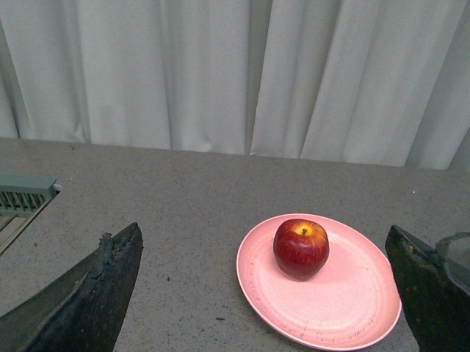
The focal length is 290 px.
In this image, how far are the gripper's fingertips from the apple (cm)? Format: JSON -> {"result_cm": 30.8}
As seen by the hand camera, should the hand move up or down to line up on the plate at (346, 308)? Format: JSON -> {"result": "down"}
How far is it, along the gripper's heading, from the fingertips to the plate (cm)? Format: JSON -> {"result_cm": 17.2}
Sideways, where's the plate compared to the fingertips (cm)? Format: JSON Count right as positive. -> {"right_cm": 14.0}
